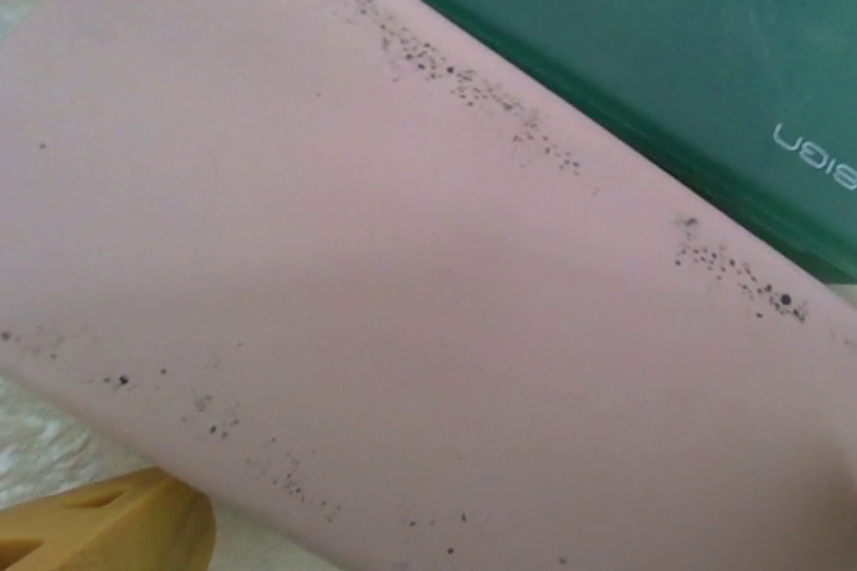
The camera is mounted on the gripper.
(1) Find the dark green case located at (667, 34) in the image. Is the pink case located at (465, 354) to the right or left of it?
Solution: Left
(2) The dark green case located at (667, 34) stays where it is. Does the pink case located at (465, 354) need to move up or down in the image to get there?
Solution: Up
